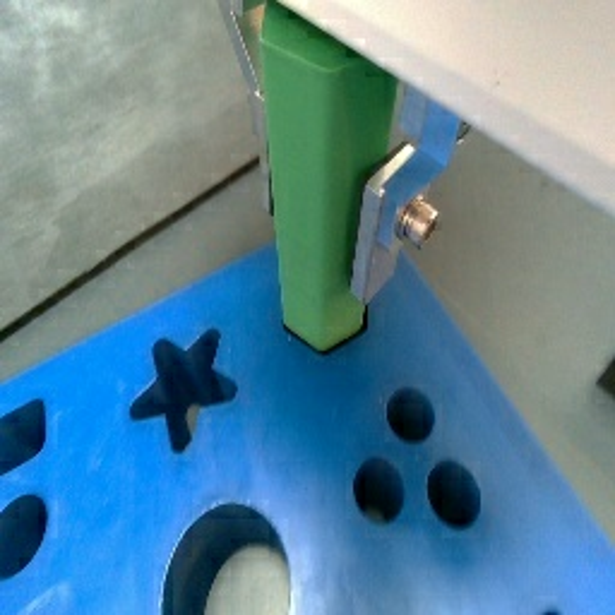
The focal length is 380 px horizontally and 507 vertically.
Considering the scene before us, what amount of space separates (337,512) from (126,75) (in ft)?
0.862

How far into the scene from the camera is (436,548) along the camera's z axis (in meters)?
0.126

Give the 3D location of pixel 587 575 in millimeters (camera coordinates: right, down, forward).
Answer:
(91, 63, 119)

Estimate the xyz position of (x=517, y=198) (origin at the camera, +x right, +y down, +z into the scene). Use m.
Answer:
(0.160, -0.062, 0.275)

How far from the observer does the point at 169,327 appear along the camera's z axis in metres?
0.179

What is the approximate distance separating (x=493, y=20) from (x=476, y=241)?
0.685ft

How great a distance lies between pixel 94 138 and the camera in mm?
260

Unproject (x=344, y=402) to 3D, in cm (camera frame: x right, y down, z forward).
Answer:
(1.8, 2.8, 15.4)

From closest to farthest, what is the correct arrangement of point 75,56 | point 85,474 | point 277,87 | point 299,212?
1. point 277,87
2. point 299,212
3. point 85,474
4. point 75,56

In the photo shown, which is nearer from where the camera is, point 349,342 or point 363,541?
point 363,541

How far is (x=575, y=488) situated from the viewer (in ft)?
0.585

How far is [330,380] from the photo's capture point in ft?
0.522

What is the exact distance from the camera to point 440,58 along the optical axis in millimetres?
68

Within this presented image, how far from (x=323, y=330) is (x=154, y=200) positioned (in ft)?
0.601

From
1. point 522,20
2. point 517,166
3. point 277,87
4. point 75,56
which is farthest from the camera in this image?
point 517,166

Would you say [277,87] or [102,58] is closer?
[277,87]

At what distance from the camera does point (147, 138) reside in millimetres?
274

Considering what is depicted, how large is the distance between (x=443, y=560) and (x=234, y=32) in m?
0.148

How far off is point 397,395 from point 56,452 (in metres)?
0.142

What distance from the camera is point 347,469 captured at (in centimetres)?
14.1

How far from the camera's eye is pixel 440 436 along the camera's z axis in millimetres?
144

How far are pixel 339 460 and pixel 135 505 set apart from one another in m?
0.078

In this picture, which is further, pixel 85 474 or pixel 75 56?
pixel 75 56
